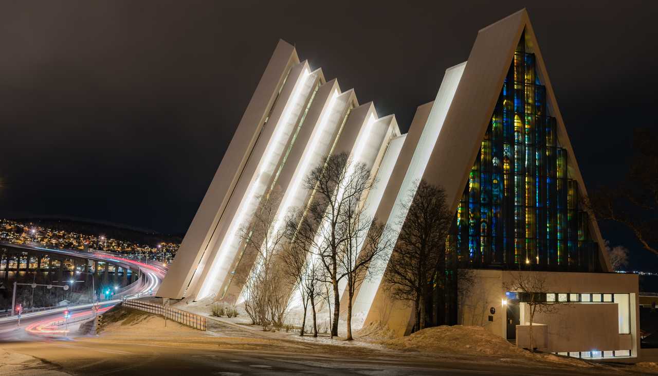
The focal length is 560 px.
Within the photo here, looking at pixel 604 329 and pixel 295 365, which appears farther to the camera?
pixel 604 329

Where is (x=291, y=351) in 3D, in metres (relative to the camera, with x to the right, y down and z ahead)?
(-1.31, 5.69, 19.34)

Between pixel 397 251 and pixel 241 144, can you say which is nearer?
pixel 397 251

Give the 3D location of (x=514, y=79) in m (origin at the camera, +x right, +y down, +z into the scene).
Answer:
(10.18, -5.91, 30.44)

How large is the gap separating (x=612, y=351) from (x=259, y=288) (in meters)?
18.3

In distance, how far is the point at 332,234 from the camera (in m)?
25.6

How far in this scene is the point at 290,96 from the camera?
45.8m

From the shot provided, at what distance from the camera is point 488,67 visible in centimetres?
2973

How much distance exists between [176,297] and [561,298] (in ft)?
91.9

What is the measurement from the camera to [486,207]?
28781 mm

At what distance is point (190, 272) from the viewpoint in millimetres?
43094

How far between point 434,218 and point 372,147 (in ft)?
52.9

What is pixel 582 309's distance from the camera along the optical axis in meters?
26.7

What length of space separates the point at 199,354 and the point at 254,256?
20675 millimetres

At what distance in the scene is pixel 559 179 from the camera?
3130cm

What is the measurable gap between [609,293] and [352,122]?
20875mm

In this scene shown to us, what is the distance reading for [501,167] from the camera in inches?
1155

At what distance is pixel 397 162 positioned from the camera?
34.0 meters

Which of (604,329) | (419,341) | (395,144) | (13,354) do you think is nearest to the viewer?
(13,354)

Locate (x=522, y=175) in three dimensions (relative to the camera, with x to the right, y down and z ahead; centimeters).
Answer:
(1050, -70, 3025)

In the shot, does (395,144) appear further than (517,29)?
Yes

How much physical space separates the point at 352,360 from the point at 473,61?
2015 centimetres

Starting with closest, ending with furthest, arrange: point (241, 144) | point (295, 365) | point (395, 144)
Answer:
point (295, 365)
point (395, 144)
point (241, 144)
